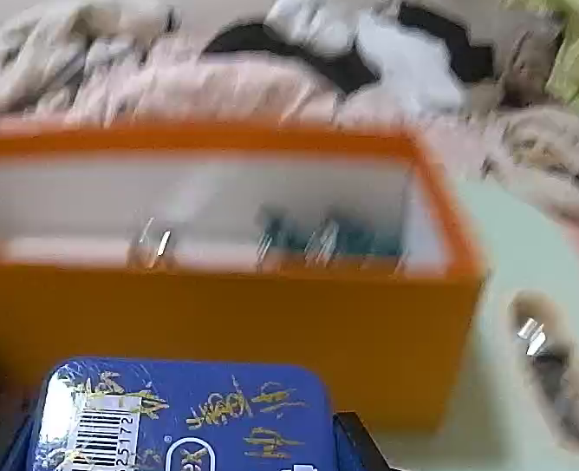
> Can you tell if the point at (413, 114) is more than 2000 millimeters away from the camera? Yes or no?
No
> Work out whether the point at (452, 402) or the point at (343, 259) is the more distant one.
The point at (343, 259)
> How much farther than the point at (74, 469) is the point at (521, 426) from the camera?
About 98 millimeters
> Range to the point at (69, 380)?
About 96 millimeters
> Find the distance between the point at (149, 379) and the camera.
About 100 millimeters
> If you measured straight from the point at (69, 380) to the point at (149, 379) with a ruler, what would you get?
About 16 millimeters
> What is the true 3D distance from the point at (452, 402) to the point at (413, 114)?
About 867 millimeters
